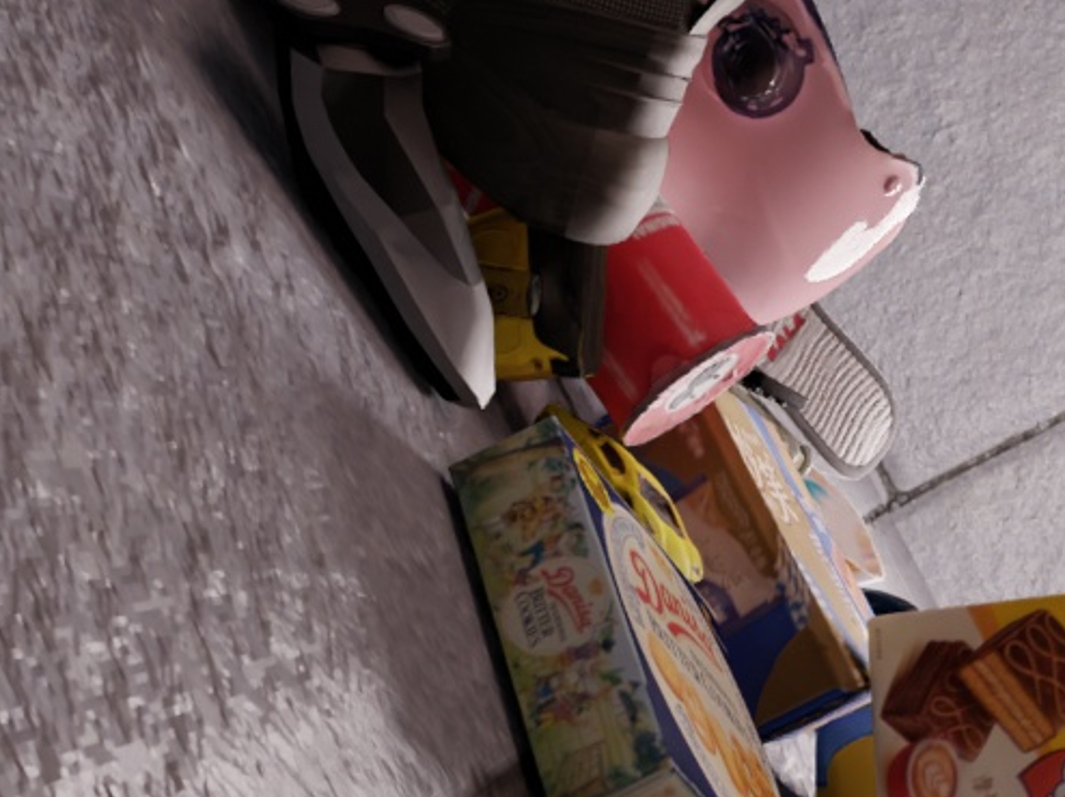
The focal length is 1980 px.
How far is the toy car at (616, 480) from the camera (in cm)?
76.0
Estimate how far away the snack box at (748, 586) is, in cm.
92.8
